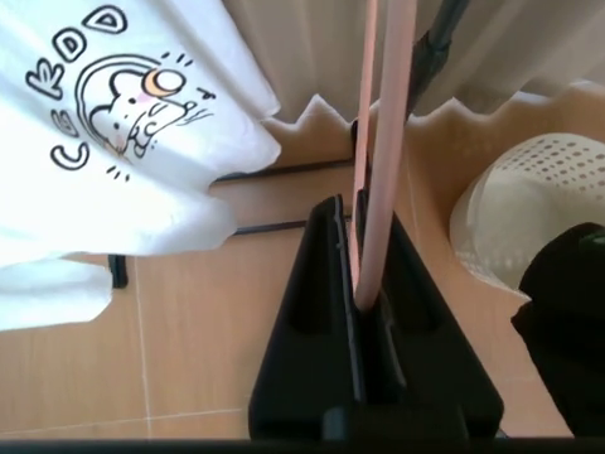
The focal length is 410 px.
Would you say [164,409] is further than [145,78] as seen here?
Yes

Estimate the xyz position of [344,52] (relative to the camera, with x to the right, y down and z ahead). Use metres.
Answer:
(0.088, -0.362, 0.851)

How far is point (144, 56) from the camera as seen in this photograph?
0.426 m

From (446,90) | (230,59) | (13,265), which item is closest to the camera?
(13,265)

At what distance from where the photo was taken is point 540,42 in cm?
80.1

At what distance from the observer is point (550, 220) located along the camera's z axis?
1.164 meters

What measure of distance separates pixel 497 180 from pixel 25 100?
115.6cm

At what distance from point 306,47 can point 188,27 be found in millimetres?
506

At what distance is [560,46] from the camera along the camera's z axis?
2.672 feet

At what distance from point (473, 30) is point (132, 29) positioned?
2.007 ft

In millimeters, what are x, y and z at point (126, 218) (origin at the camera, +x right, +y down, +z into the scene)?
(-225, -11, 537)

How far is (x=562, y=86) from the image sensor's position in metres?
1.197

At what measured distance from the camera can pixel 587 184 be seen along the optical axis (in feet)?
3.351

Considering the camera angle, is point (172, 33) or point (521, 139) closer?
point (172, 33)

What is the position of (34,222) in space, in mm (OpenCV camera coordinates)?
(-253, -4, 398)

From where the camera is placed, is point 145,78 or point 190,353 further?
point 190,353

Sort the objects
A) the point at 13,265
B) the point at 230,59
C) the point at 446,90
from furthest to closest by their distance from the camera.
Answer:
the point at 446,90
the point at 230,59
the point at 13,265

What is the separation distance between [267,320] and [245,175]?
43.4 cm

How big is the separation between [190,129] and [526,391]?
1146 mm

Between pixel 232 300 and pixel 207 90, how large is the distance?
814 millimetres

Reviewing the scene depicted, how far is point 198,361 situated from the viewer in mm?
1229

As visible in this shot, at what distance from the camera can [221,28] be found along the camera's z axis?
0.520m

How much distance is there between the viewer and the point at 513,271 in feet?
3.859
